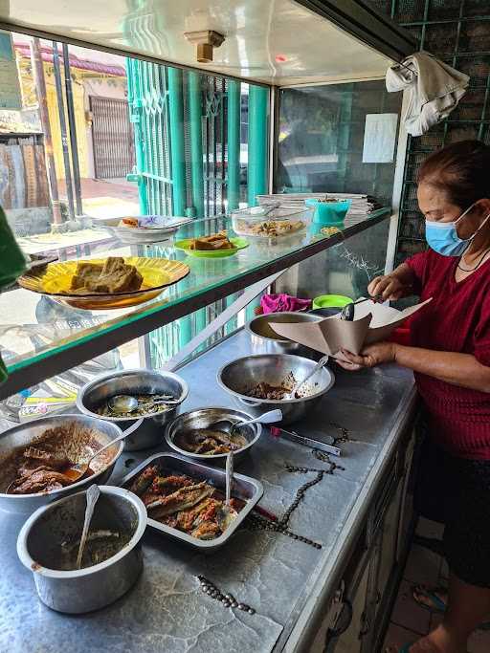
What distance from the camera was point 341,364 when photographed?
174 centimetres

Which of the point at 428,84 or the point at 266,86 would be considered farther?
the point at 266,86

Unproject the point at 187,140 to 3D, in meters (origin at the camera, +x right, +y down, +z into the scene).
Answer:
(-0.34, -1.10, 2.85)

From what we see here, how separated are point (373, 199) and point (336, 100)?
0.58 meters

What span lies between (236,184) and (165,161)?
471 mm

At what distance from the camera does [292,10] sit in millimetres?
1181

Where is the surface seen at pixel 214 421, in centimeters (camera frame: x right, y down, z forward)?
(-9, 30, 150)

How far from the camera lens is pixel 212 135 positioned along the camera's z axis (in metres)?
2.89

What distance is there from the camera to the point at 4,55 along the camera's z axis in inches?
51.6

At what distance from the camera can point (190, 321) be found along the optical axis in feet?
10.2

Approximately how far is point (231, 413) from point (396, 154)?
1835mm

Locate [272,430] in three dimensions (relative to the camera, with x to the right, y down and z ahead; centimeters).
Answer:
(9, 33, 154)

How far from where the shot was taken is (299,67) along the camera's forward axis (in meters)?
2.15

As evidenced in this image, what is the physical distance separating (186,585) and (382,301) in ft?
4.66

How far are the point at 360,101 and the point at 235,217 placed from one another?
1337 millimetres

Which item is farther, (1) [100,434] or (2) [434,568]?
(2) [434,568]

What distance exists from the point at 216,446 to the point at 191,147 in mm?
2059

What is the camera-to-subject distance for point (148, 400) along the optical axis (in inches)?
58.8

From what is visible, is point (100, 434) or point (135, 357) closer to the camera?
point (100, 434)

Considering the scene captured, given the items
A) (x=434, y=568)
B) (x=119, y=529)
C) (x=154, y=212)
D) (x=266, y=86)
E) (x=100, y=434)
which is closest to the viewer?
(x=119, y=529)

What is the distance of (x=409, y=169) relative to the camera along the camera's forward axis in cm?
263

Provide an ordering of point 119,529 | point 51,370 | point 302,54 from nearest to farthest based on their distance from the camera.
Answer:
point 51,370, point 119,529, point 302,54

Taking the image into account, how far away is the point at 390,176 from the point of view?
2654 mm
